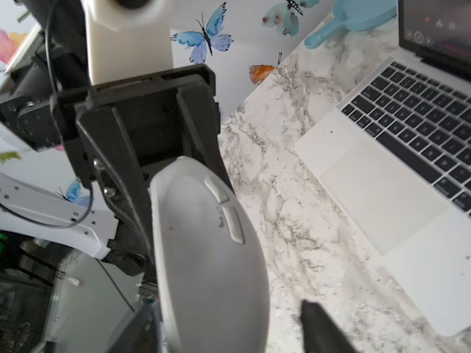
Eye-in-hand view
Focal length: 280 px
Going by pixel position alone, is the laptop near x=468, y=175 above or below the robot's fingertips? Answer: above
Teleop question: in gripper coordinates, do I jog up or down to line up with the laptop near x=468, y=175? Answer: down
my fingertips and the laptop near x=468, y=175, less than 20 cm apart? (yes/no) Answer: no
